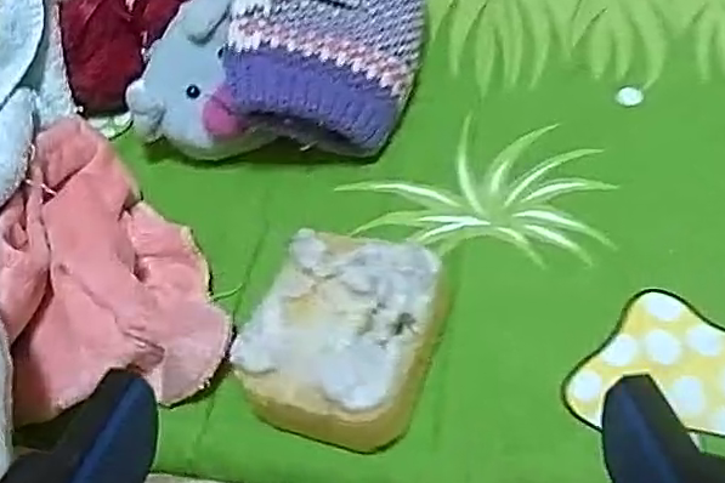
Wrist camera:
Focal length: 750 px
the yellow sponge real width: 5.7cm
range to the pink cloth: 23.3cm
real distance the pink cloth seen at (96, 274) to the purple knit seen at (339, 15): 14.0cm
3D dist the grey plush seen at (188, 86) to the yellow sponge seen at (352, 330): 13.7cm
